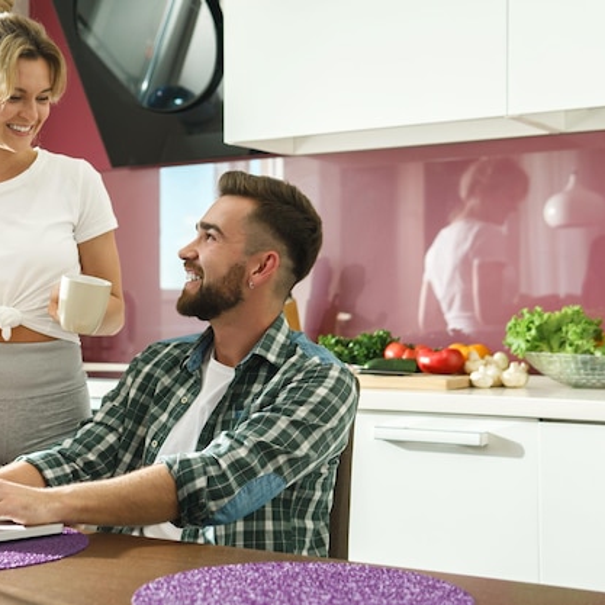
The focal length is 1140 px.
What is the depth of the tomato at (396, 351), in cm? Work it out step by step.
Opposite edges: (383, 350), (410, 350)
True span ≈ 7.3 cm
Apparent span = 410 - 383 = 27 px
Depth = focal length × true span / apparent span = 1140 × 7.3 / 27 = 308.2 cm
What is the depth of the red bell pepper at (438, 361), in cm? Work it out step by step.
Opposite edges: (416, 360), (466, 360)
True span ≈ 13.1 cm
Apparent span = 466 - 416 = 50 px
Depth = focal length × true span / apparent span = 1140 × 13.1 / 50 = 298.7 cm
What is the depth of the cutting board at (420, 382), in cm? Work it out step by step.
Opposite edges: (358, 380), (469, 383)
True span ≈ 28.0 cm
Apparent span = √((469 - 358)² + (383 - 380)²) = 111 px
Depth = focal length × true span / apparent span = 1140 × 28.0 / 111 = 287.6 cm
